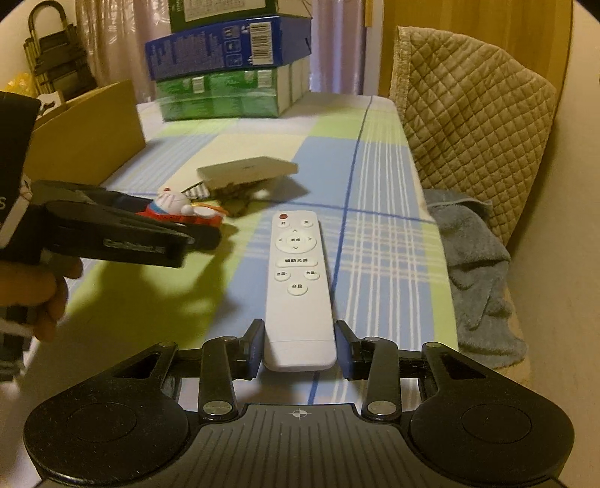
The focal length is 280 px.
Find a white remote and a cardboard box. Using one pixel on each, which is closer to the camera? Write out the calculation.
White remote: at (299, 319), depth ≈ 14.3 cm
Cardboard box: at (88, 141), depth ≈ 28.4 cm
Compare the depths: 14.3 < 28.4
Closer to the camera: white remote
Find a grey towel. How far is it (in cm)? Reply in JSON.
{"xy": [478, 259], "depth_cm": 49.1}
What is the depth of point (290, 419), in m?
0.055
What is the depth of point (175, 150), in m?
0.383
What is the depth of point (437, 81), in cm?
44.6
